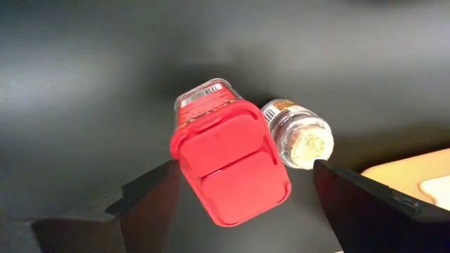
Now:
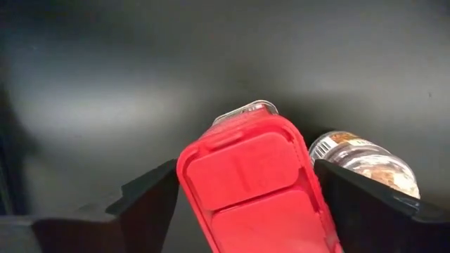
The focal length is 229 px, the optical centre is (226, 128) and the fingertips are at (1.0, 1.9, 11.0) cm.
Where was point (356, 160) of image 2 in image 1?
[294, 123]
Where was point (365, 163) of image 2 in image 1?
[301, 124]
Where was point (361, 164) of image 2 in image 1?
[298, 126]
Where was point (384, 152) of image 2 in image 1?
[312, 114]
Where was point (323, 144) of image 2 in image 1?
[269, 111]
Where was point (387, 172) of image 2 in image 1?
[315, 129]
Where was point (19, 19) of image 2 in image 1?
out of view
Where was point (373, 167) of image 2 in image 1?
[306, 127]
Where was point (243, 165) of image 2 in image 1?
[224, 140]
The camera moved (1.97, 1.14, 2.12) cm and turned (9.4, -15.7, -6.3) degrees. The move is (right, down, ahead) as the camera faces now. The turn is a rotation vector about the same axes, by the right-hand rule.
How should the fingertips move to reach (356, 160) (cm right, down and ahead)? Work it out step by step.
Same point in image 1: (294, 123)
Lens distortion: small
With the camera's turn undone = (294, 123) rotated by (-9.4, 15.7, 6.3) degrees = (370, 175)
Parallax in y = 175 − 160 = 15 px
Pixels from centre = 175 − 128 = 47 px
Depth = (focal length × move down − pixels from centre × move ahead) ÷ parallax = (229 × 1.14 − 47 × 2.12) ÷ 15 = (261.06 − 99.64) ÷ 15 = 161.42 ÷ 15 = 10.8 cm
Right of the camera = (x − centre x) × depth ÷ focal length = (356 − 226) × 10.8 ÷ 229 = 6.1 cm
Down from the camera = (y − centre y) × depth ÷ focal length = (160 − 128) × 10.8 ÷ 229 = 1.5 cm
From the fingertips = (right, down, depth) − fingertips = (6.1, 1.5, 10.8) − (1.0, 1.9, 11.0) = (5.1, -0.4, -0.2) cm
Between the fingers? no
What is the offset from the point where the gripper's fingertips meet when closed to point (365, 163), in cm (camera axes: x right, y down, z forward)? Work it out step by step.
Same point in image 1: (301, 124)
Lens distortion: small
With the camera's turn undone = (301, 124) rotated by (-9.4, 15.7, 6.3) degrees = (379, 178)
Parallax in y = 178 − 163 = 15 px
Pixels from centre = 178 − 128 = 50 px
Depth = (focal length × move down − pixels from centre × move ahead) ÷ parallax = (229 × 1.14 − 50 × 2.12) ÷ 15 = (261.06 − 106) ÷ 15 = 155.06 ÷ 15 = 10.3 cm
Right of the camera = (x − centre x) × depth ÷ focal length = (365 − 226) × 10.3 ÷ 229 = 6.3 cm
Down from the camera = (y − centre y) × depth ÷ focal length = (163 − 128) × 10.3 ÷ 229 = 1.6 cm
From the fingertips = (right, down, depth) − fingertips = (6.3, 1.6, 10.3) − (1.0, 1.9, 11.0) = (5.3, -0.3, -0.7) cm
Between the fingers? no
